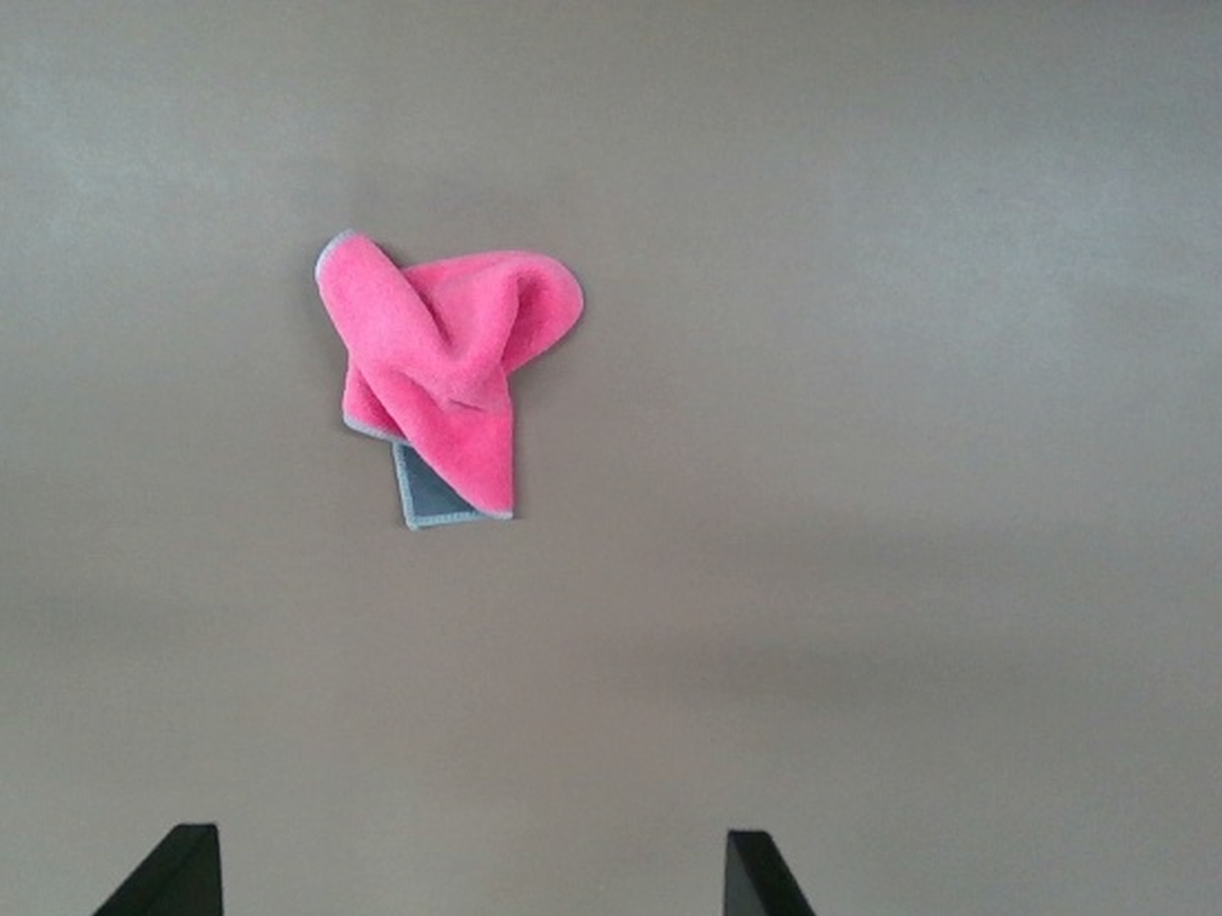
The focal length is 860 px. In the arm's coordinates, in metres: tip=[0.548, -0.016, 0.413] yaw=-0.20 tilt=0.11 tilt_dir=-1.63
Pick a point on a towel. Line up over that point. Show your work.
Towel: at (435, 333)
Where the gripper would land: (504, 490)
Error right in the image ≈ -0.037 m
Error up in the image ≈ 0.099 m
Image right, in the arm's axes = (cos(yaw), sin(yaw)) = (cos(-0.20), sin(-0.20)) = (0.980, -0.199)
Image up, in the arm's axes = (-sin(yaw), cos(yaw)) = (0.199, 0.980)
Move = error right · image right + error up · image up = -0.037 · (0.980, -0.199) + 0.099 · (0.199, 0.980) = (-0.017, 0.104) m
Target = tip + move = (0.548, -0.016) + (-0.017, 0.104) = (0.531, 0.088) m
Length of the move = √((-0.017)² + 0.104²) = 0.105 m
Lined up before moving (within 0.02 m)? 0.105 ≥ 0.02, so no
